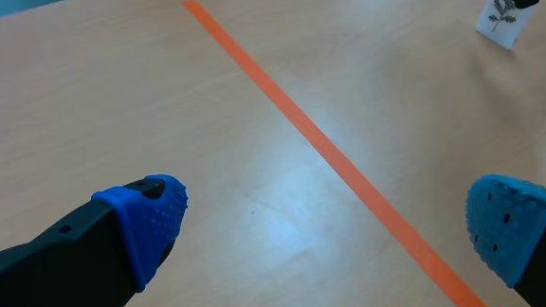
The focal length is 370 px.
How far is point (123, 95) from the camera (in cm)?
41.6
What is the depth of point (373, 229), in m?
0.329
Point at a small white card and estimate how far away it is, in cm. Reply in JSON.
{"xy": [502, 17], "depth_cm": 47.8}
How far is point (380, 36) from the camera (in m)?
0.493
